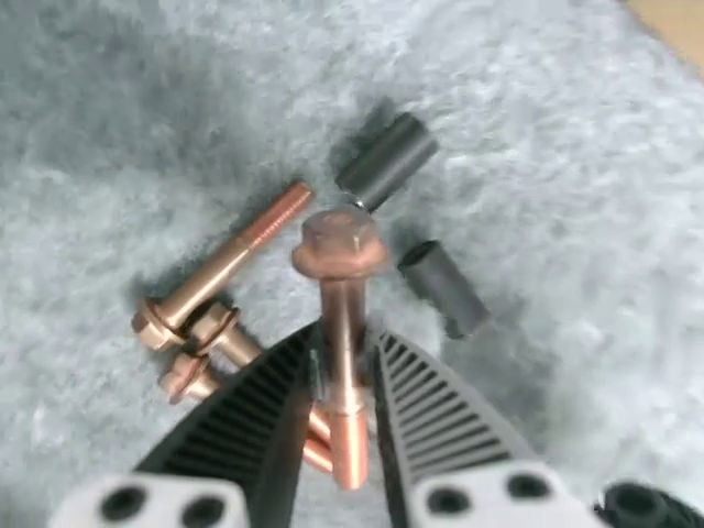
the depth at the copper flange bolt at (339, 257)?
0.102 m

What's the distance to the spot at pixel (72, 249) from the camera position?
0.164 m

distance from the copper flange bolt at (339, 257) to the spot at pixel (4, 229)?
0.123 m

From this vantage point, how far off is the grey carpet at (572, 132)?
0.185 m

